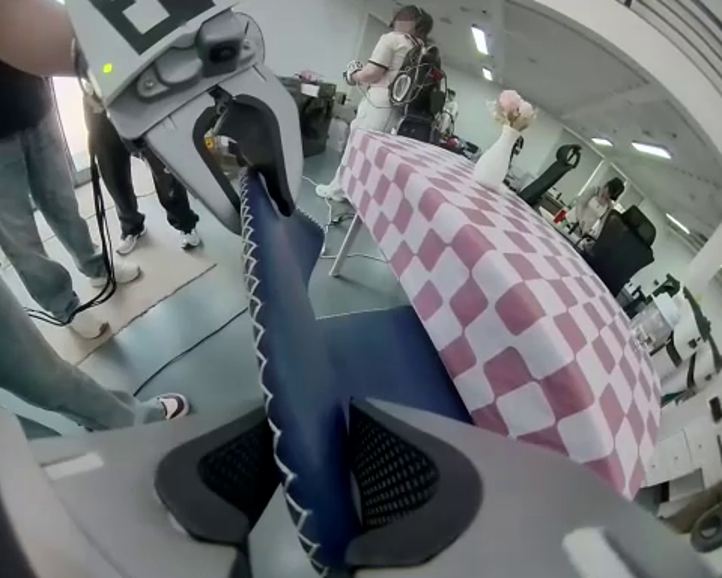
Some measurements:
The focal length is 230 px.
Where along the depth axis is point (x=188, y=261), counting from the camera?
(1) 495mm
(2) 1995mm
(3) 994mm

3

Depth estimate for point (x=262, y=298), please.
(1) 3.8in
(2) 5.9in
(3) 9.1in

1

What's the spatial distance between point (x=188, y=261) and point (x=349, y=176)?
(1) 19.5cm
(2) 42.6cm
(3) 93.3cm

3

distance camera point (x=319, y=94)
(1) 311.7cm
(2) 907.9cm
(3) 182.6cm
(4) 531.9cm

3

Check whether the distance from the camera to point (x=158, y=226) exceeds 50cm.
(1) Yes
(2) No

1

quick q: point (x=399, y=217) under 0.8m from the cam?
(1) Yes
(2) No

1

